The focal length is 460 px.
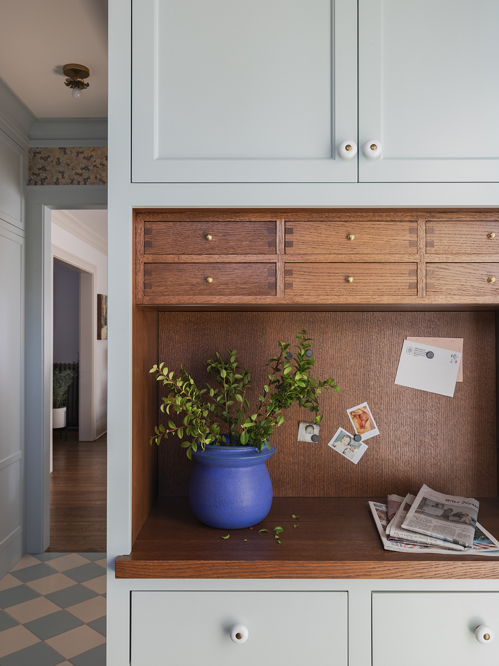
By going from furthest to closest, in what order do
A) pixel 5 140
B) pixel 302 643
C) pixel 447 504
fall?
pixel 5 140 → pixel 447 504 → pixel 302 643

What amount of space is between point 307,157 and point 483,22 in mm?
516

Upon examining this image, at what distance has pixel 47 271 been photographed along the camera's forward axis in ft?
10.5

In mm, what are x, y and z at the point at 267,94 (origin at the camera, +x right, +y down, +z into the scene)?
(42, -545, 1055)

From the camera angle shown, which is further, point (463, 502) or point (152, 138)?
point (463, 502)

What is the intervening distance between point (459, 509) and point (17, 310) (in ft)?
9.05

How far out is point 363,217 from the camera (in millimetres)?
1092

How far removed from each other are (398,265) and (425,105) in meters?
0.37

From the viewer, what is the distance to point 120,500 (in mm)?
1032

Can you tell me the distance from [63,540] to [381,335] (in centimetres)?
292

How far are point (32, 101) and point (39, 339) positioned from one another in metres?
1.50

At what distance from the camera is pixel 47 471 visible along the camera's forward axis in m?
3.14

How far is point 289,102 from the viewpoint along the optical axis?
1055 millimetres

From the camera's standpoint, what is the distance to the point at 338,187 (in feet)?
3.48

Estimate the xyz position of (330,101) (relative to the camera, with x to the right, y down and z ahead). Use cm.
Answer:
(18, -53, 105)

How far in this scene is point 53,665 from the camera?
80.7 inches

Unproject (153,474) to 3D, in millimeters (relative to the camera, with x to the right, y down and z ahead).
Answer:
(-278, 411, 1338)

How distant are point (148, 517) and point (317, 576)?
0.48m

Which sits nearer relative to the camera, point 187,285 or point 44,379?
point 187,285

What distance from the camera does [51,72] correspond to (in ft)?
8.24

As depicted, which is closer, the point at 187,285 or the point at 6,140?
the point at 187,285

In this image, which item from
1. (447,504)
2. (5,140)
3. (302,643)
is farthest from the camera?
(5,140)

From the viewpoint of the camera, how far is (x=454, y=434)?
1.40 m
